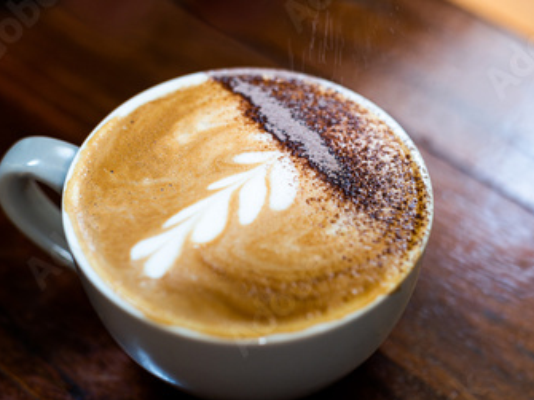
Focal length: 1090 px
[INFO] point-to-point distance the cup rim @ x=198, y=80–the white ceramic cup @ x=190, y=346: 0.095 metres
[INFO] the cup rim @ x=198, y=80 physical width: 0.107 metres
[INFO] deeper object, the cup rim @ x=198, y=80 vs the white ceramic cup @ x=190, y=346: The cup rim
